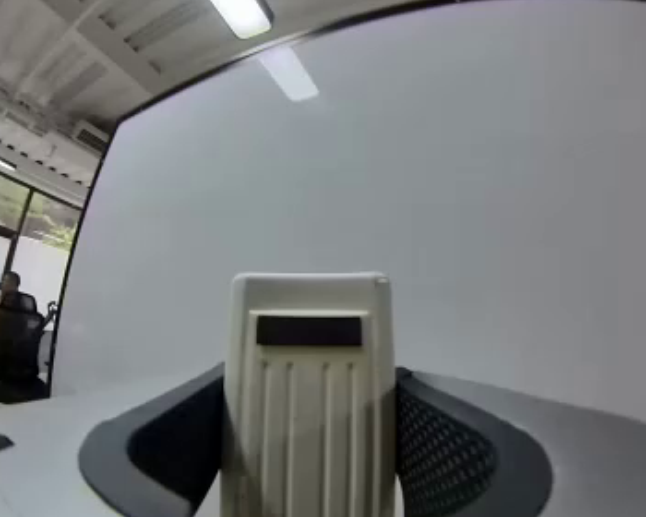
the eraser at (311, 455) camera range:
0.080 meters
camera range to the spot at (536, 305):
0.141 meters
the spot at (419, 362) depth value:
0.159 meters
the spot at (478, 76)/the spot at (274, 96) farther from lens:
the spot at (274, 96)
relative depth the spot at (237, 165) wrt the spot at (353, 288):
0.181 meters
sensor-to-spot at (536, 277) distance:
0.144 meters
